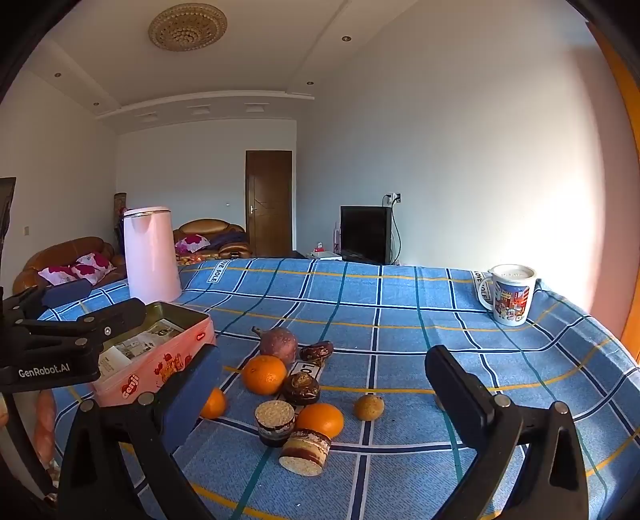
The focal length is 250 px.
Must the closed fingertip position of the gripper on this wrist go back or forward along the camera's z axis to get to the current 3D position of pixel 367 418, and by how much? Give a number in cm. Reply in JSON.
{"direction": "forward", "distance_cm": 6.3}

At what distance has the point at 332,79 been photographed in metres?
2.437

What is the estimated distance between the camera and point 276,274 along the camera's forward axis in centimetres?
54.9

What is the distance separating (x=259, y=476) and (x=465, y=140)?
1566 millimetres

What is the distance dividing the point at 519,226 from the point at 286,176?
13.768 ft

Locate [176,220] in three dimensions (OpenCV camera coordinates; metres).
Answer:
(-2.592, -0.974, 3.736)

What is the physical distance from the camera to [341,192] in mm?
2675

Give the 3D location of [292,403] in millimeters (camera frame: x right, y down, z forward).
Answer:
(-30, 126, 218)

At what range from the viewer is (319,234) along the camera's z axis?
3457 mm

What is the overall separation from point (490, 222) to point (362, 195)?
1.397 metres

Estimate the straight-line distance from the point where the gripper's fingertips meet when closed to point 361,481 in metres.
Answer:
0.120

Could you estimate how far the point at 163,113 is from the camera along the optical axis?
2.756 meters

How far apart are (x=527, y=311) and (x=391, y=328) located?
0.901ft

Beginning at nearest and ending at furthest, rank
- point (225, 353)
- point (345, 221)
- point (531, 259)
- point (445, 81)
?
point (225, 353), point (531, 259), point (445, 81), point (345, 221)

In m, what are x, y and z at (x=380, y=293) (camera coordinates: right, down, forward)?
(0.115, 0.037, 0.485)

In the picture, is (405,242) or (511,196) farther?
(405,242)

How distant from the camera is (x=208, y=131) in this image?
3.562m

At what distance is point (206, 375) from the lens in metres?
0.084

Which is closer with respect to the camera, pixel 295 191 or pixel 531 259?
pixel 531 259

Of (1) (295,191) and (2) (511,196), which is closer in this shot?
(2) (511,196)

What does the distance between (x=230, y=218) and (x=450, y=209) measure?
149.39 inches

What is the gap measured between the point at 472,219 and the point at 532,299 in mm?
963

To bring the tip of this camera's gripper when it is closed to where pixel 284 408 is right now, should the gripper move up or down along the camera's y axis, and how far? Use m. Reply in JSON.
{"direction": "down", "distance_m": 0.075}

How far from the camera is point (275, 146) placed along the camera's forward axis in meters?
4.130

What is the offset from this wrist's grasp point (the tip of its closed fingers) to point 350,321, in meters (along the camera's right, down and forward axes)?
(0.045, 0.041, 0.277)

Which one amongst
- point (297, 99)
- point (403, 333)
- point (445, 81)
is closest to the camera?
point (403, 333)

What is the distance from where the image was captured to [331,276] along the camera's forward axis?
1.738ft
